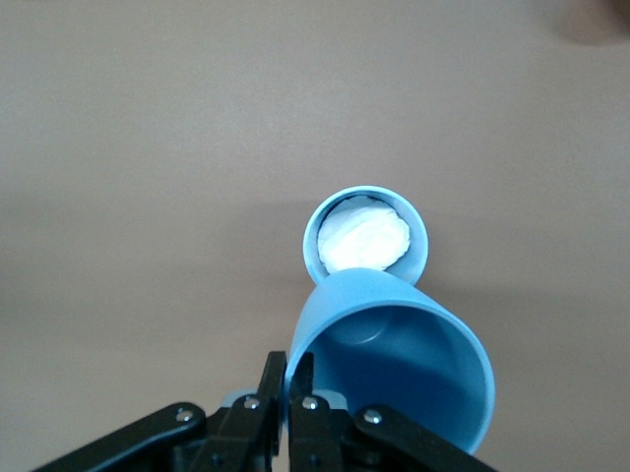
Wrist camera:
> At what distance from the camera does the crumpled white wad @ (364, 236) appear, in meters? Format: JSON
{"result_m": 0.281}
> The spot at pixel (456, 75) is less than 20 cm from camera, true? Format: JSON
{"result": false}
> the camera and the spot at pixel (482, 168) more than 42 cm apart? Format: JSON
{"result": false}
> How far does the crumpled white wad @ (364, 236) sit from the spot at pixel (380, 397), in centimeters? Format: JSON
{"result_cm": 11.7}
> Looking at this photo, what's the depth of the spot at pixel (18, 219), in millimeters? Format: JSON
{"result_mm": 367}
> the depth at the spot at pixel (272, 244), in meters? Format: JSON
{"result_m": 0.354}
